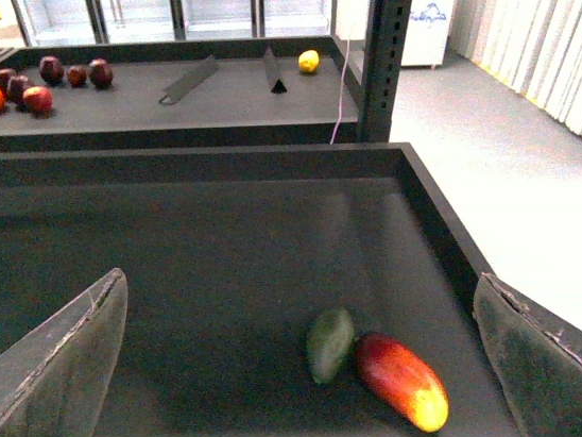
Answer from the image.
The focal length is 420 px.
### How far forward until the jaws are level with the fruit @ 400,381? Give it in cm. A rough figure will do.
Approximately 22 centimetres.

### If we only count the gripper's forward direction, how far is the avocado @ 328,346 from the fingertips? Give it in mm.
Approximately 266 millimetres.

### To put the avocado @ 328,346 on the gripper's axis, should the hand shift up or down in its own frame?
Down.

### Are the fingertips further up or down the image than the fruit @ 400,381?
Up.

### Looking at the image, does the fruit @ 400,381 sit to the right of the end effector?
Yes.

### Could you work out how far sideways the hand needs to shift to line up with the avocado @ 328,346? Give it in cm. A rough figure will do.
7 centimetres to the right.

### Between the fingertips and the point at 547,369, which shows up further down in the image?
The point at 547,369.

